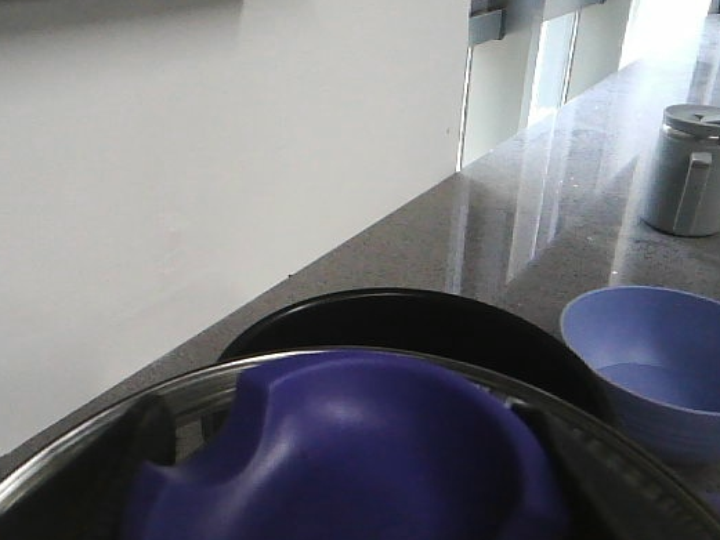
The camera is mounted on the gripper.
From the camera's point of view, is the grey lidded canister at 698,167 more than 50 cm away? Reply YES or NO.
YES.
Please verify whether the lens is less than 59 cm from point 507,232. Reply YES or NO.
NO.
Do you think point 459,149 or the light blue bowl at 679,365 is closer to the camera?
light blue bowl at 679,365
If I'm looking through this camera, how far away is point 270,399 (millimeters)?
100
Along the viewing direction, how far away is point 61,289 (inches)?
17.1
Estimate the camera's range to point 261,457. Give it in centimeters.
9.6
